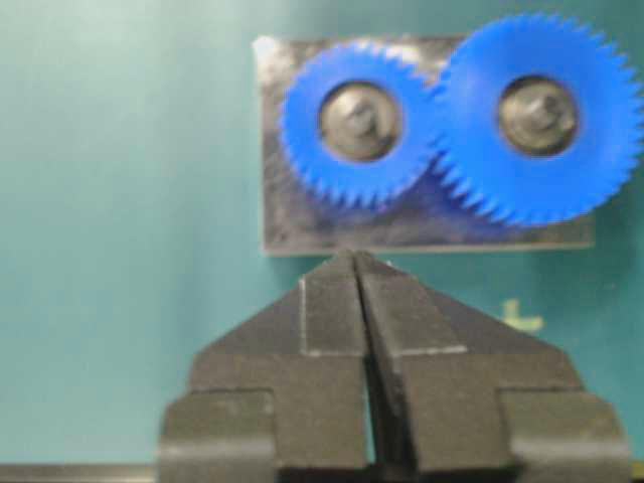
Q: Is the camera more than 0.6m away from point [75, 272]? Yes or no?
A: no
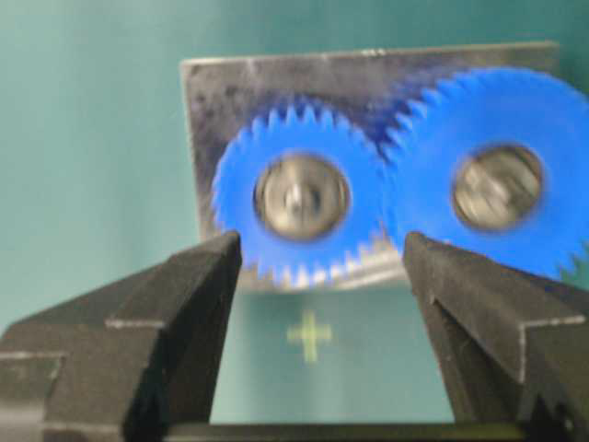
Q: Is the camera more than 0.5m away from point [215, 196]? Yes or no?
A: no
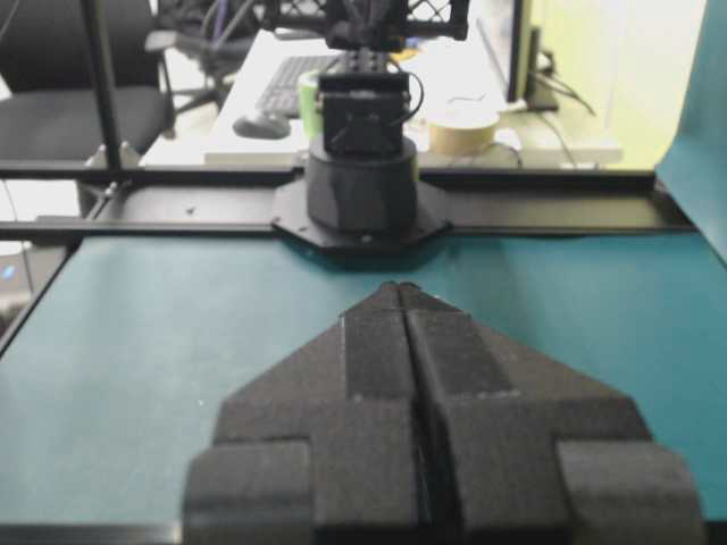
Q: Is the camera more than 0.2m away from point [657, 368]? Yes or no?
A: yes
